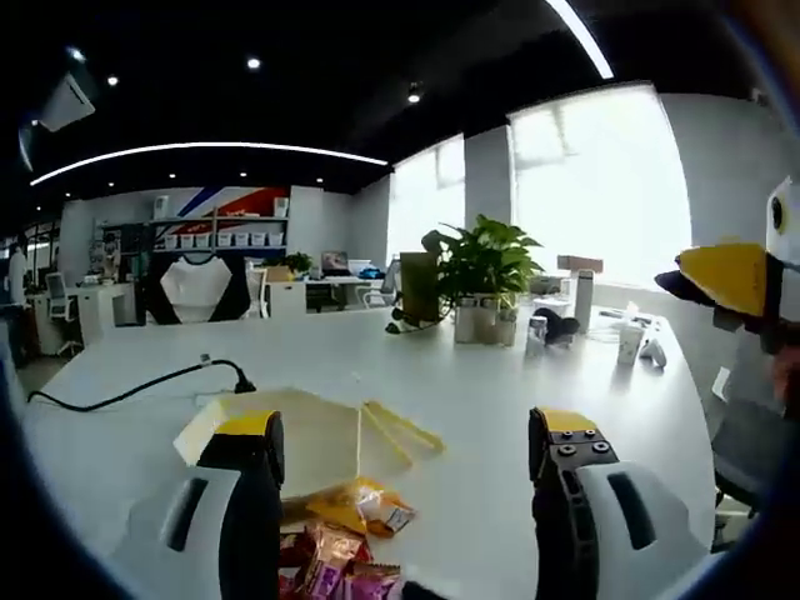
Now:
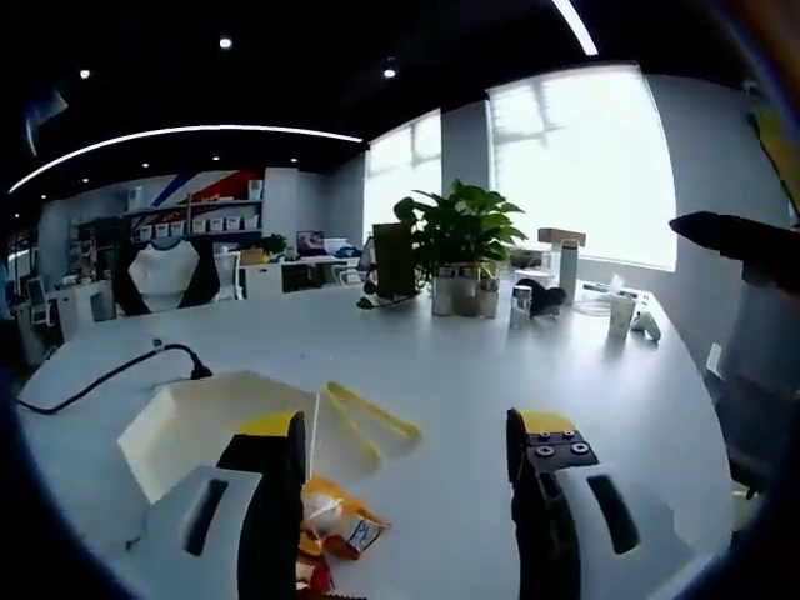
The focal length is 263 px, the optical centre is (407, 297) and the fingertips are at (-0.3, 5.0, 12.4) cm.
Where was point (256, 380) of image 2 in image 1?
[300, 396]
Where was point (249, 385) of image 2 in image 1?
[292, 400]
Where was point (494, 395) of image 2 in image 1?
[510, 416]
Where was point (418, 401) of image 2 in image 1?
[442, 418]
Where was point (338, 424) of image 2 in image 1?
[375, 434]
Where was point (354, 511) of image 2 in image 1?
[391, 502]
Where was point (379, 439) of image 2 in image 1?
[409, 447]
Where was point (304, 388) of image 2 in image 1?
[345, 404]
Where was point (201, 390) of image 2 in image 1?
[246, 403]
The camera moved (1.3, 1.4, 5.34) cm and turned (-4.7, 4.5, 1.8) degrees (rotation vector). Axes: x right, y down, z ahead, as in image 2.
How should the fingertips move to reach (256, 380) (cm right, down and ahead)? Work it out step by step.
Same point in image 1: (300, 396)
Lens distortion: too large to triangulate
Depth ≈ 25.4 cm
Right of the camera ≈ -17.2 cm
Down from the camera ≈ 9.6 cm
From the fingertips = (right, down, depth) - fingertips = (-17.2, 9.6, 25.4) - (-0.3, 5.0, 12.4) = (-16.9, 4.6, 13.0) cm
Is that point where the fingertips would close? no
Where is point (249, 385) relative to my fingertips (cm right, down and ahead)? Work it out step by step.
Same point in image 1: (292, 400)
Lens distortion: too large to triangulate
Depth ≈ 25.0 cm
Right of the camera ≈ -18.2 cm
Down from the camera ≈ 10.2 cm
From the fingertips = (right, down, depth) - fingertips = (-18.2, 10.2, 25.0) - (-0.3, 5.0, 12.4) = (-17.9, 5.2, 12.6) cm
Is that point where the fingertips would close? no
